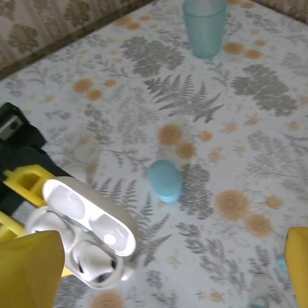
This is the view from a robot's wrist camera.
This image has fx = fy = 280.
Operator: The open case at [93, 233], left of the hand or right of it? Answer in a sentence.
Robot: Measured against the claw, the open case at [93, 233] lies left.
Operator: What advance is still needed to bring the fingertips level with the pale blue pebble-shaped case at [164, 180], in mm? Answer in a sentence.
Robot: Counting only the direction the gripper points, the pale blue pebble-shaped case at [164, 180] is ahead of the jaw tips by 244 millimetres.
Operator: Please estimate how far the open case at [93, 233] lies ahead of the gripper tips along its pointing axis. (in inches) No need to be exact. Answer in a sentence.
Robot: The open case at [93, 233] lies ahead of the gripper tips, along the gripper axis, by 2 inches.
